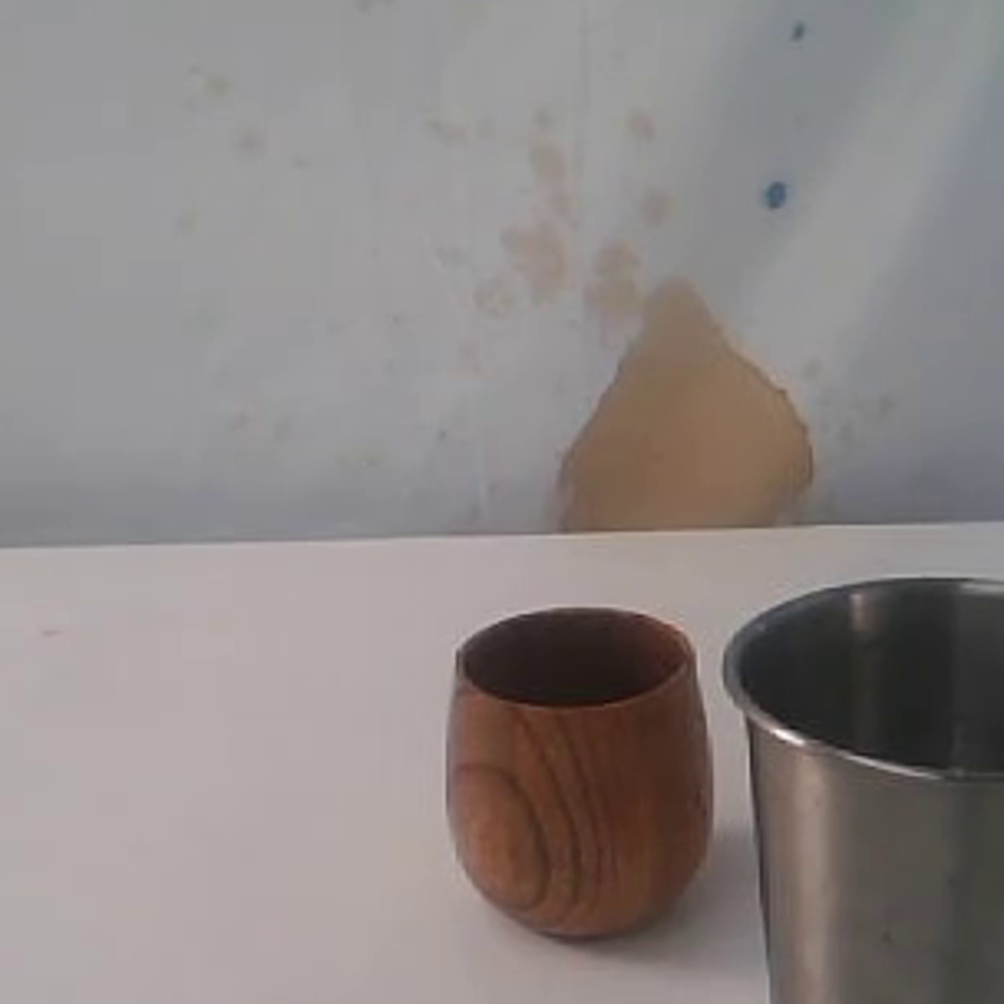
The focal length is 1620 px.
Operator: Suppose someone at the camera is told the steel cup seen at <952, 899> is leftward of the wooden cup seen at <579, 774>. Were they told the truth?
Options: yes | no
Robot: no
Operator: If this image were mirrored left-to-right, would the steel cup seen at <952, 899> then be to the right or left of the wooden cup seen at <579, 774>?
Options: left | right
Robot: left
